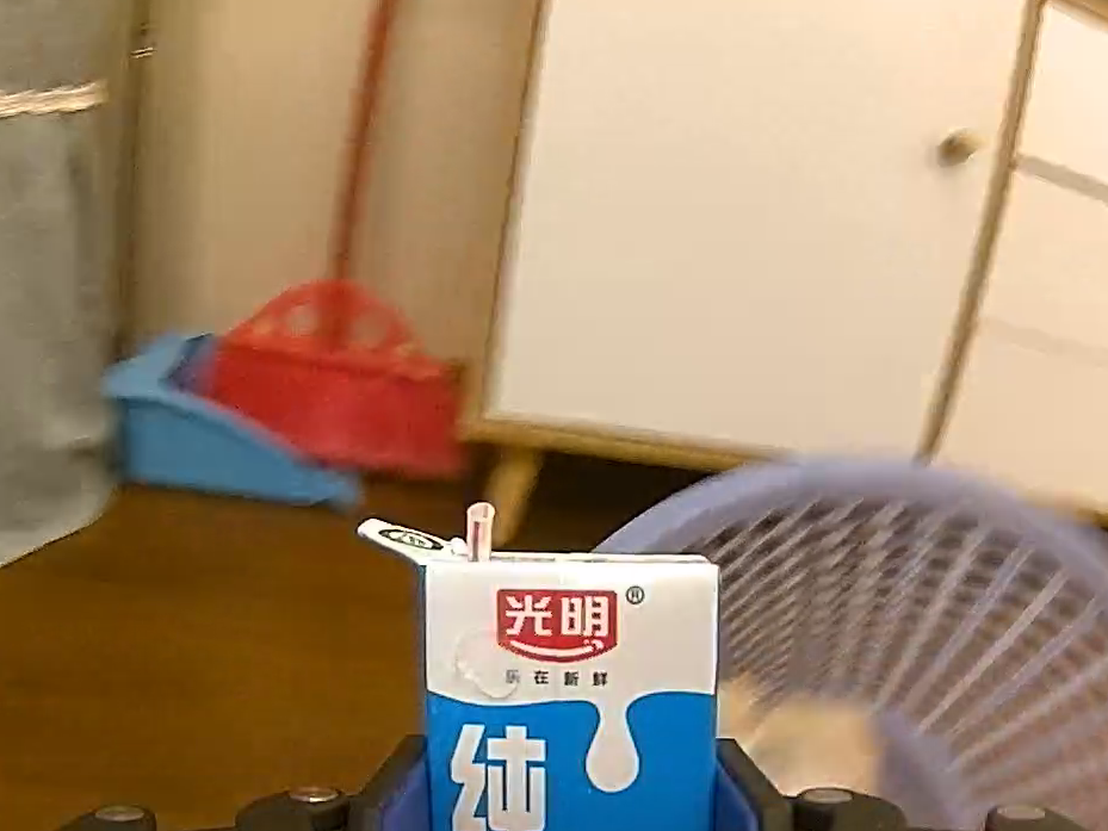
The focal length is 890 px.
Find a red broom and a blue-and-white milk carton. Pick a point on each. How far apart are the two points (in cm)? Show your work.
Red broom: at (334, 378), depth: about 83.6 cm
Blue-and-white milk carton: at (567, 773), depth: about 12.8 cm
Offset in the image plane: about 30.8 cm
Depth offset = 83.6 - 12.8 = 70.8 cm
Total distance = sqrt(offset in the image plane^2 + depth offset^2) = sqrt(30.8^2 + 70.8^2) = 77.2 cm
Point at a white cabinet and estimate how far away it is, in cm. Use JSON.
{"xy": [954, 200], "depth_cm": 63.5}
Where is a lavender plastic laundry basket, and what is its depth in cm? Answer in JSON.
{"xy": [1074, 643], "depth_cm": 26.1}
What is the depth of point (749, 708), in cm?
33.4
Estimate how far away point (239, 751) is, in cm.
50.4
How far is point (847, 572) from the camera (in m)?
0.299
